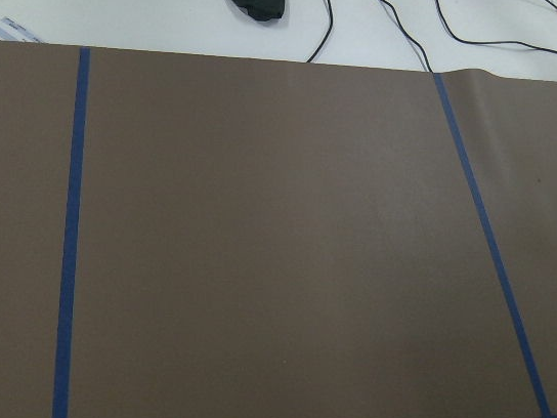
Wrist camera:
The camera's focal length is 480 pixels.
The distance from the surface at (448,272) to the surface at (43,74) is 0.43 meters.
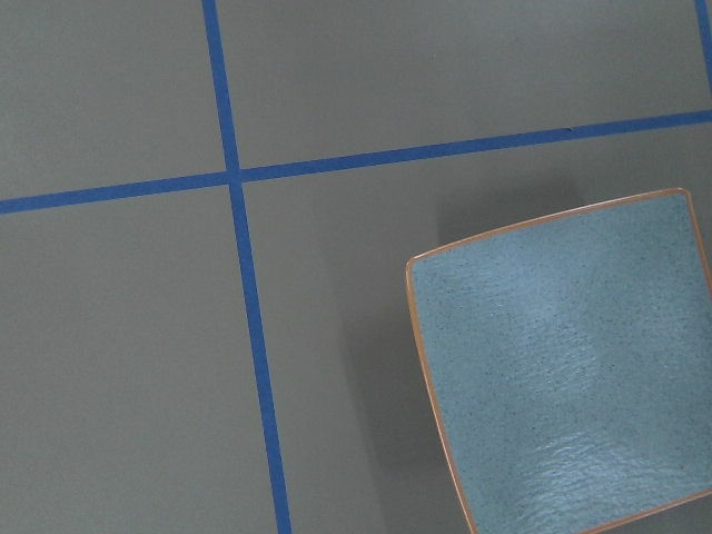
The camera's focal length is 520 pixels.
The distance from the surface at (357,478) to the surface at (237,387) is 0.11 meters.
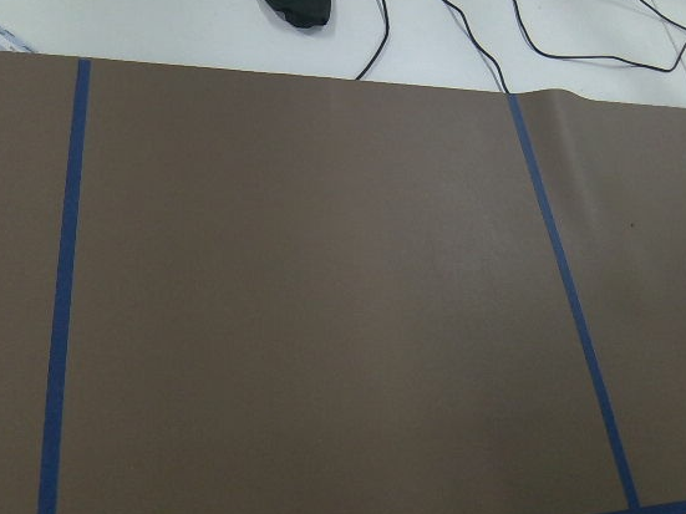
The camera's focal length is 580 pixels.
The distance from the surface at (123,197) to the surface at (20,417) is 0.17 meters.
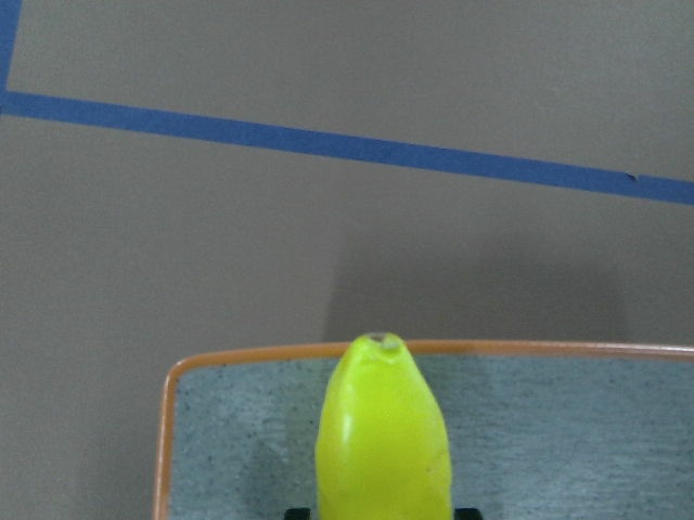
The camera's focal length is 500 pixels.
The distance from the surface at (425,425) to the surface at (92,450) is 0.15 meters.
